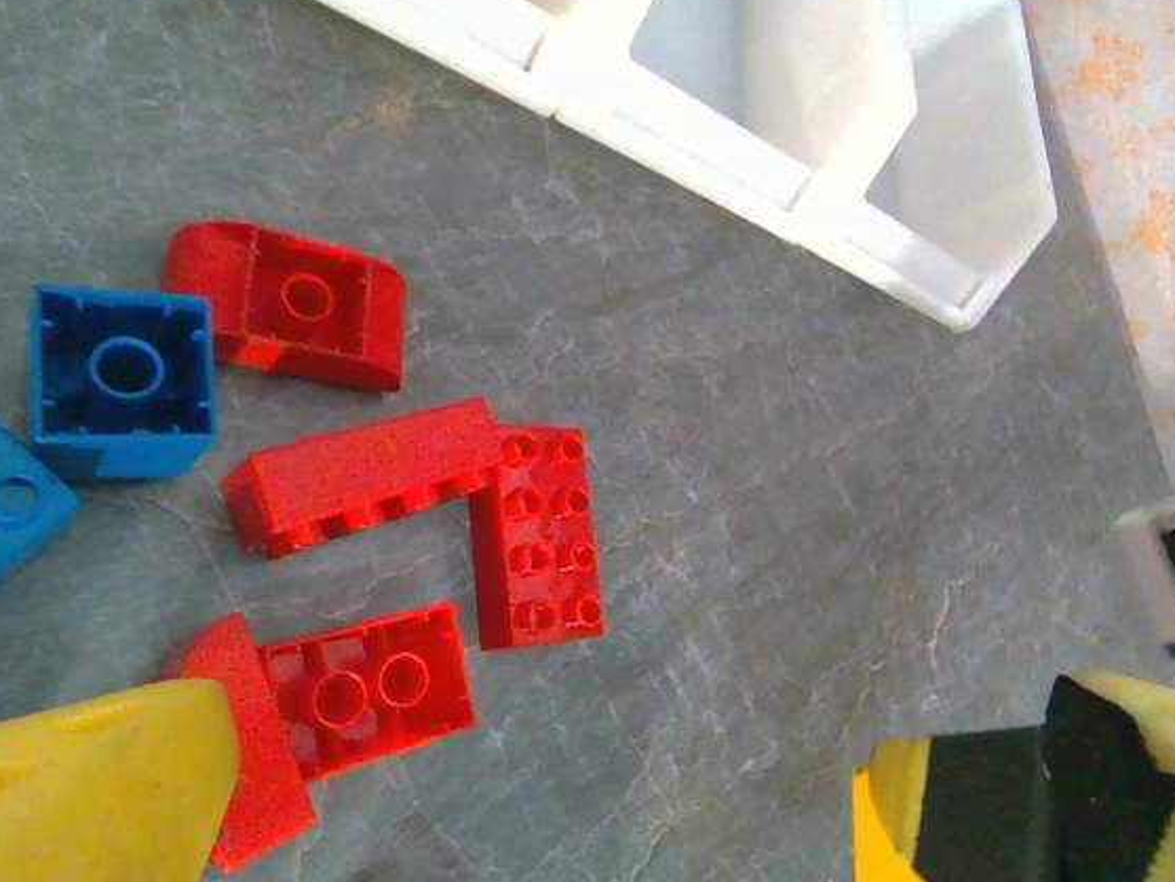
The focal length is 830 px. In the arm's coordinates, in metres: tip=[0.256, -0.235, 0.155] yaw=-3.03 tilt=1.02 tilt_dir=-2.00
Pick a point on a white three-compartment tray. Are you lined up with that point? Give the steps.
White three-compartment tray: pixel (817, 62)
Spot straight below the gripper: (285, 725)
Error right in the picture ≈ 0.172 m
Error up in the picture ≈ 0.260 m
Picture right, in the arm's axes = (cos(yaw), sin(yaw)) = (cos(-3.03), sin(-3.03)) = (-0.994, -0.111)
Picture up, in the arm's axes = (-sin(yaw), cos(yaw)) = (0.111, -0.994)
Move = error right · picture right + error up · picture up = 0.172 · (-0.994, -0.111) + 0.260 · (0.111, -0.994) = (-0.142, -0.278) m
New position = tip + move = (0.256, -0.235) + (-0.142, -0.278) = (0.114, -0.513) m
Distance to move = √((-0.142)² + (-0.278)²) = 0.312 m
Lined up (within 0.02 m)? 0.312 ≥ 0.02, so no
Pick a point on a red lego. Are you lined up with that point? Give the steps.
Red lego: pixel (306, 309)
Spot straight below the gripper: (285, 725)
Error right in the picture ≈ -0.009 m (measured in the arm's xy plane; from this camera angle, the point appears right of the landing spot)
Error up in the picture ≈ 0.103 m
Picture right, in the arm's axes = (cos(yaw), sin(yaw)) = (cos(-3.03), sin(-3.03)) = (-0.994, -0.111)
Picture up, in the arm's axes = (-sin(yaw), cos(yaw)) = (0.111, -0.994)
Move = error right · picture right + error up · picture up = -0.009 · (-0.994, -0.111) + 0.103 · (0.111, -0.994) = (0.020, -0.101) m
New position = tip + move = (0.256, -0.235) + (0.020, -0.101) = (0.276, -0.336) m
Distance to move = √(0.020² + (-0.101)²) = 0.103 m
Lined up (within 0.02 m)? 0.103 ≥ 0.02, so no
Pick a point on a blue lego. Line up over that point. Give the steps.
Blue lego: pixel (119, 361)
Spot straight below the gripper: (285, 725)
Error right in the picture ≈ -0.049 m
Error up in the picture ≈ 0.070 m
Picture right, in the arm's axes = (cos(yaw), sin(yaw)) = (cos(-3.03), sin(-3.03)) = (-0.994, -0.111)
Picture up, in the arm's axes = (-sin(yaw), cos(yaw)) = (0.111, -0.994)
Move = error right · picture right + error up · picture up = -0.049 · (-0.994, -0.111) + 0.070 · (0.111, -0.994) = (0.056, -0.064) m
New position = tip + move = (0.256, -0.235) + (0.056, -0.064) = (0.312, -0.299) m
Distance to move = √(0.056² + (-0.064)²) = 0.085 m
Lined up already (within 0.02 m)? 0.085 ≥ 0.02, so no
